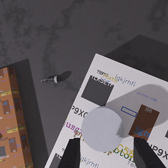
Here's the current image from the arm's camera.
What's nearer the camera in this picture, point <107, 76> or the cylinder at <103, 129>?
the cylinder at <103, 129>
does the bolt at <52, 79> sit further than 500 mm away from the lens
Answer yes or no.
no
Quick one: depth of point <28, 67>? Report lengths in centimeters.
25.7 cm
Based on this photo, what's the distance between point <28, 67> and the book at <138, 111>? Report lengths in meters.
0.191 m
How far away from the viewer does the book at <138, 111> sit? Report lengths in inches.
7.0 in
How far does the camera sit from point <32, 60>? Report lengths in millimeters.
257 mm
